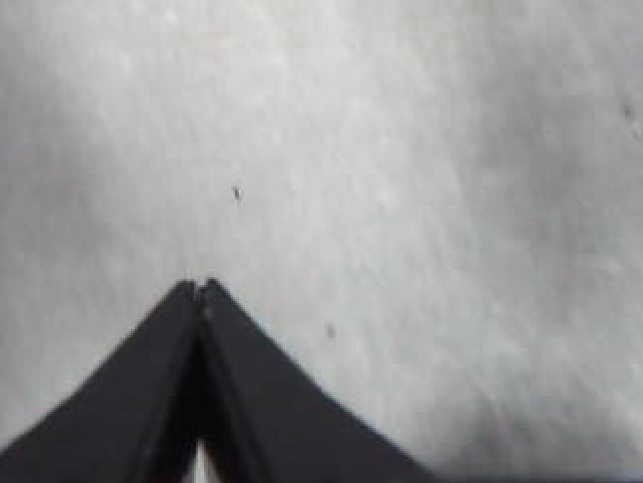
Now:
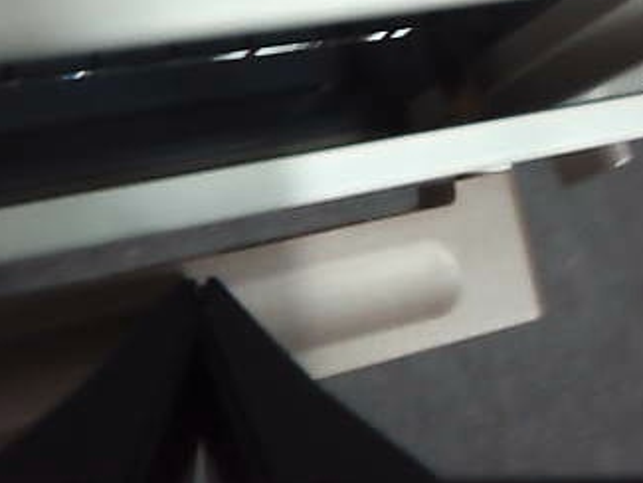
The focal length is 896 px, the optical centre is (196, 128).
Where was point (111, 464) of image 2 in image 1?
on the gripper
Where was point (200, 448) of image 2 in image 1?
on the gripper
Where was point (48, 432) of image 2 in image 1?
on the gripper
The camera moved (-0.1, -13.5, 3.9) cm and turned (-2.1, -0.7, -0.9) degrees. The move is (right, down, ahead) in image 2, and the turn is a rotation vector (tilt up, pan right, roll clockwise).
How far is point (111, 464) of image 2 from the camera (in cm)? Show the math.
In image 1: it moves with the camera, so can't triangulate
Depth ~ 8.2 cm
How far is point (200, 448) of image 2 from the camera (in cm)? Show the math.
In image 1: it moves with the camera, so can't triangulate
Depth ~ 12.3 cm
